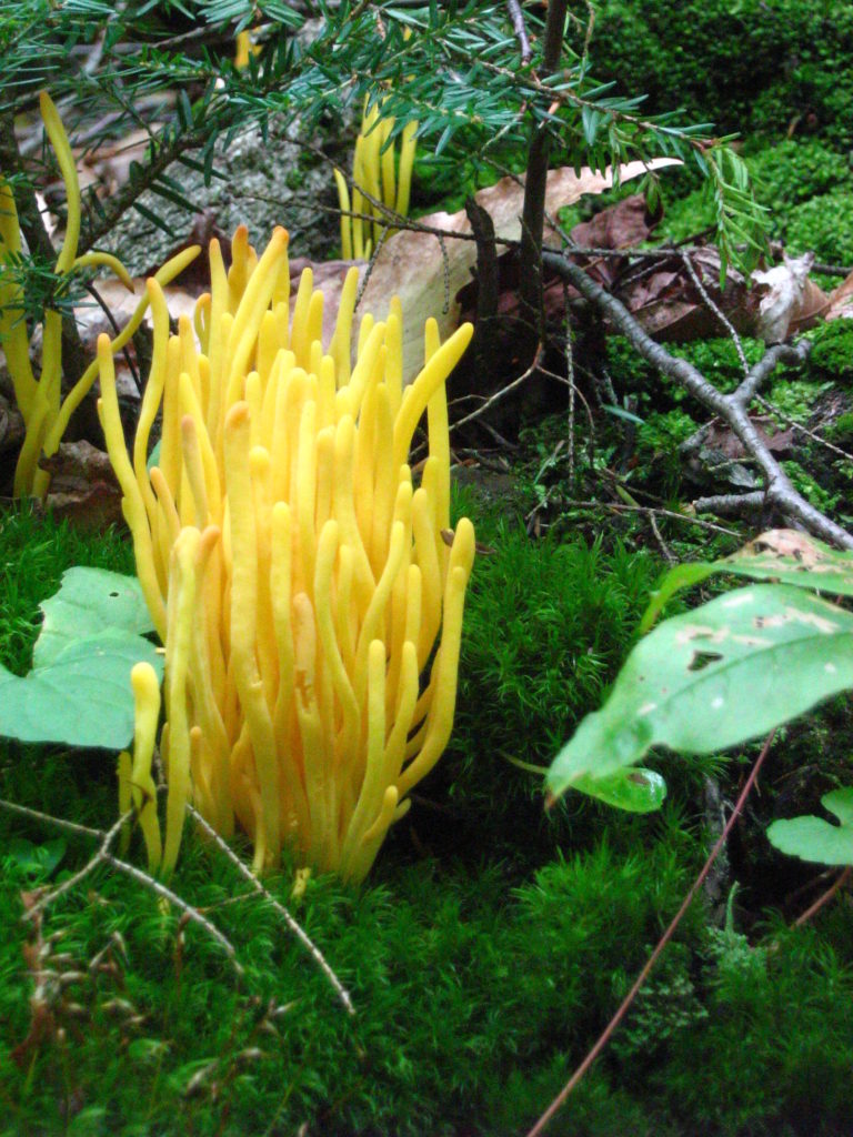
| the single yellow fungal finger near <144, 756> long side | 28 millimeters |
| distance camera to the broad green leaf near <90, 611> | 255 millimeters |
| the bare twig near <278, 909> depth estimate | 219 millimeters |
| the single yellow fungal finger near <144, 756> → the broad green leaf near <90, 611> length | 48 millimeters |
